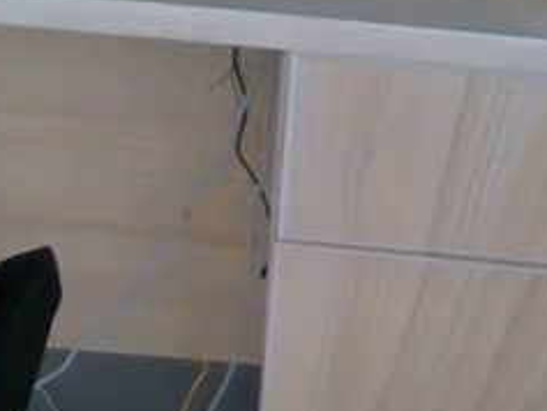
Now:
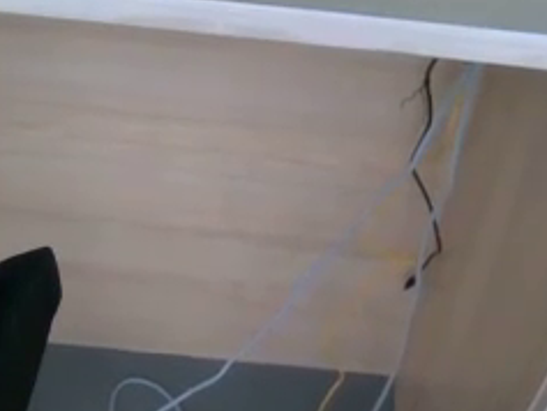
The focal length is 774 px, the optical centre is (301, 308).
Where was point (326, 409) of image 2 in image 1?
[192, 399]
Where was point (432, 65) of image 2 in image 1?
[241, 50]
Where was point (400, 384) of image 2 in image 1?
hidden
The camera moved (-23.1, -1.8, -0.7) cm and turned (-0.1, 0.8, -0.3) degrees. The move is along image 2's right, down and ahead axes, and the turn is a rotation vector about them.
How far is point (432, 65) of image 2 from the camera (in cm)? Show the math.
Match in image 1: (241, 50)
Lens distortion: small
Without the rotation = (241, 50) rotated by (0.1, -0.8, 0.3) degrees = (231, 48)
Parallax in x = 231 - 432 = -201 px
Pixels from centre = 231 - 301 = -70 px
Depth = (focal length * move right - pixels from centre * move ahead) / parallax = (774 * (-23.1) - (-70) * (-0.7)) / (-201) = (-17879.4 - 49) / (-201) = -17928.4 / (-201) = 89.2 cm
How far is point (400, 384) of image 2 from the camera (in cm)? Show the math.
Match in image 1: hidden, so can't triangulate
Depth by eye ≈ 125.2 cm
